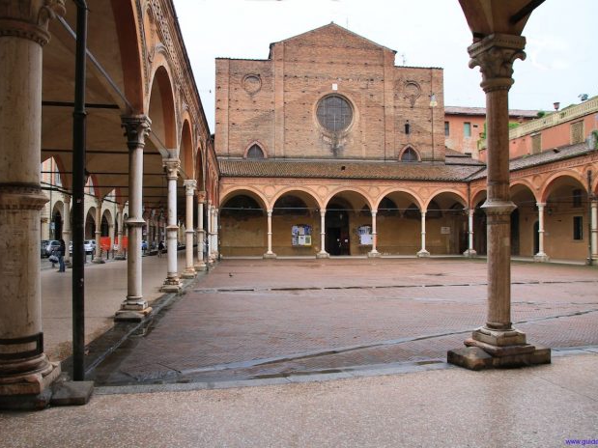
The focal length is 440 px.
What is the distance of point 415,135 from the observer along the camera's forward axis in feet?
125

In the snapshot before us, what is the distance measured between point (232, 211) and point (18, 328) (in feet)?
99.1

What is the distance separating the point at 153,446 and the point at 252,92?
35.6 meters

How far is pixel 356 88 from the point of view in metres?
37.1

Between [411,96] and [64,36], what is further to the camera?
[411,96]

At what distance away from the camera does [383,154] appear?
122ft

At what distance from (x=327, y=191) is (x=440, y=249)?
11.5 metres

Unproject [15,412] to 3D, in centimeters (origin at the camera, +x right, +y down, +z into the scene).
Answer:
(-196, 131, 303)

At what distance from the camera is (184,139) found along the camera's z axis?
43.3 ft

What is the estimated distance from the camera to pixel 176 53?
31.7 ft

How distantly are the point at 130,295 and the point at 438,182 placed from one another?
94.4 feet

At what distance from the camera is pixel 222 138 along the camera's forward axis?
35.3 metres

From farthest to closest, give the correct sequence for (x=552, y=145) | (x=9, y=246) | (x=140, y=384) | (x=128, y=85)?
(x=552, y=145) → (x=128, y=85) → (x=140, y=384) → (x=9, y=246)

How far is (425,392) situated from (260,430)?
147 cm

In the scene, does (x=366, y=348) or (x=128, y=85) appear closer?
(x=366, y=348)

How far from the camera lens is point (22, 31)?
3.23 metres

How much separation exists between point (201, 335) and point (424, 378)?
137 inches

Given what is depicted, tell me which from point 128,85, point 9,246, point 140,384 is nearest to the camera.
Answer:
point 9,246

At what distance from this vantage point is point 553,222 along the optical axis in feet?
97.7

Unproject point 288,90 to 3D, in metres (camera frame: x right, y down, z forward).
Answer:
(-0.88, -10.89, 36.14)

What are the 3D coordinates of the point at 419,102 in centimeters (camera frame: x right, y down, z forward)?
(1042, -1049, 3874)

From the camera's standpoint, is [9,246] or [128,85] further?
[128,85]

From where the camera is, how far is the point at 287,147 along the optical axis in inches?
1409
